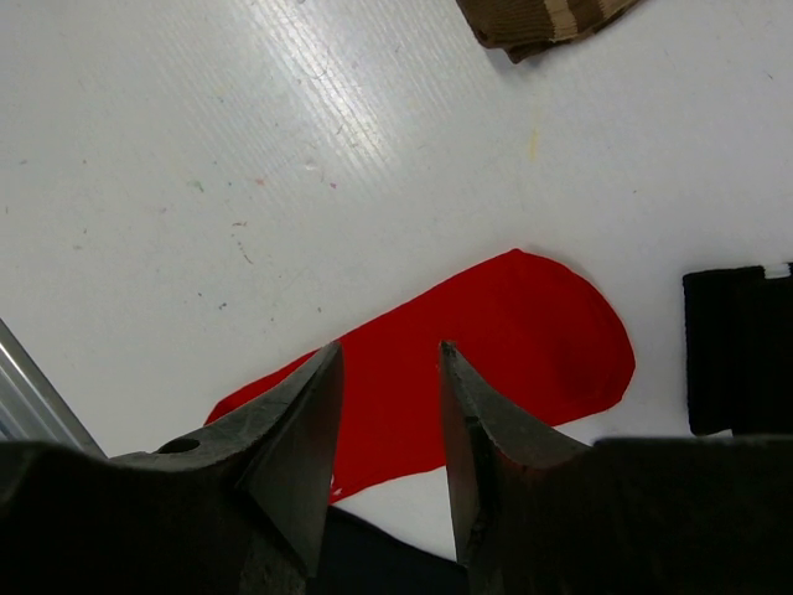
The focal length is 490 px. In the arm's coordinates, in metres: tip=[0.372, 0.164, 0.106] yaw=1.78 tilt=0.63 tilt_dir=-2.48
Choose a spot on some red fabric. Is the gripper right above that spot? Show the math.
Red fabric: at (538, 331)
Where the gripper would land: (452, 278)
Offset right in the image ≈ 0.040 m
Offset up in the image ≈ -0.022 m
Image right, in the arm's axes = (cos(yaw), sin(yaw)) = (cos(1.78), sin(1.78)) = (-0.208, 0.978)
Image up, in the arm's axes = (-sin(yaw), cos(yaw)) = (-0.978, -0.208)
Move = offset right × image right + offset up × image up = 0.040 × (-0.208, 0.978) + (-0.022) × (-0.978, -0.208) = (0.013, 0.044) m
Goal = tip + move = (0.372, 0.164) + (0.013, 0.044) = (0.385, 0.208) m
Distance to move = √(0.013² + 0.044²) = 0.046 m
Lined up (within 0.02 m)? 0.046 ≥ 0.02, so no
